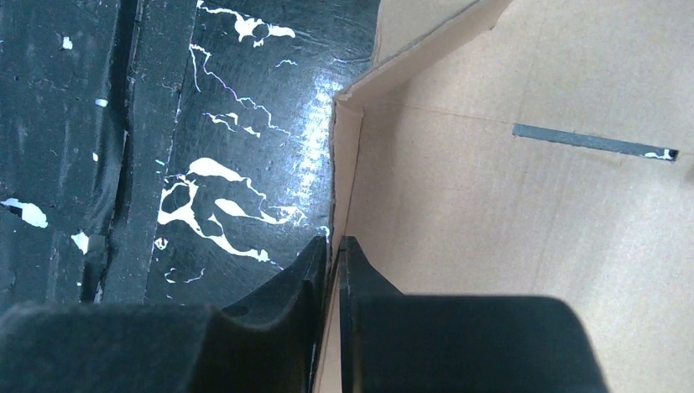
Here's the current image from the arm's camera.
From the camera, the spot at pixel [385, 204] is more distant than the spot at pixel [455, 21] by 1in.
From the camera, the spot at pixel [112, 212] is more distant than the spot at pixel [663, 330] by 2in.
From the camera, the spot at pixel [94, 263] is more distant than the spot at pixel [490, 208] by 2in.
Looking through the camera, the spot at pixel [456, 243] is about 6in away.
